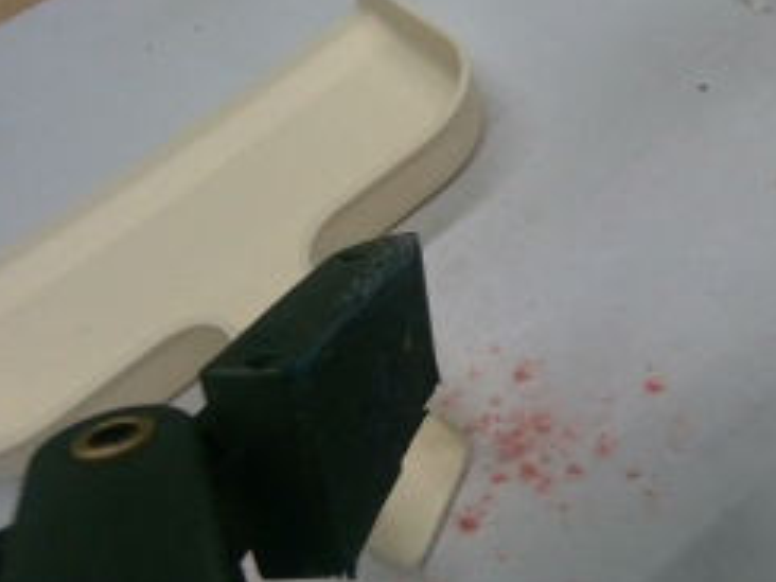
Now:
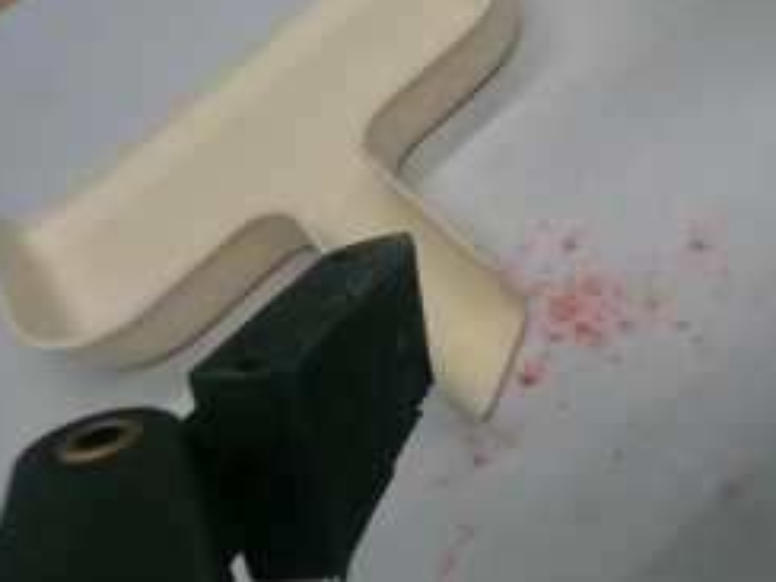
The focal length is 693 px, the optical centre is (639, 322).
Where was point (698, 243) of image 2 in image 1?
[652, 384]
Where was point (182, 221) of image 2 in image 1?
[111, 309]
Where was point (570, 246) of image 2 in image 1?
[521, 376]
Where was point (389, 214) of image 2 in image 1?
hidden
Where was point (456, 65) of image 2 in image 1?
[414, 172]
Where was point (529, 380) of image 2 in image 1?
[469, 524]
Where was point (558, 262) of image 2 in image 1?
[507, 393]
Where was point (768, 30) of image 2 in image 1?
[734, 158]
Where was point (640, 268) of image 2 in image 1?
[592, 407]
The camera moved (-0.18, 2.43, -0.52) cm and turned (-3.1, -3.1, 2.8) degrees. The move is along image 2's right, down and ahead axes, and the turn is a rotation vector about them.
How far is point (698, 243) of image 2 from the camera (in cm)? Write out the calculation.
Match in image 1: (652, 384)
Lens distortion: small
With the camera's turn undone = (652, 384) rotated by (3.1, 3.1, -2.8) degrees = (692, 345)
Shift in y = 345 − 243 = 102 px
Pixels from centre = 345 − 322 = 23 px
Depth = (focal length × move down − pixels from centre × move ahead) ÷ shift = (693 × 2.43 − 23 × (-0.52)) ÷ 102 = (1683.99 − (-11.96)) ÷ 102 = 1695.95 ÷ 102 = 16.6 cm
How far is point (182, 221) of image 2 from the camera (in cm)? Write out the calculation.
Match in image 1: (111, 309)
Lens distortion: small
With the camera's turn undone = (111, 309) rotated by (3.1, 3.1, -2.8) degrees = (166, 297)
Shift in y = 297 − 221 = 76 px
Pixels from centre = 297 − 322 = -25 px
Depth = (focal length × move down − pixels from centre × move ahead) ÷ shift = (693 × 2.43 − (-25) × (-0.52)) ÷ 76 = (1683.99 − 13) ÷ 76 = 1670.99 ÷ 76 = 22.0 cm
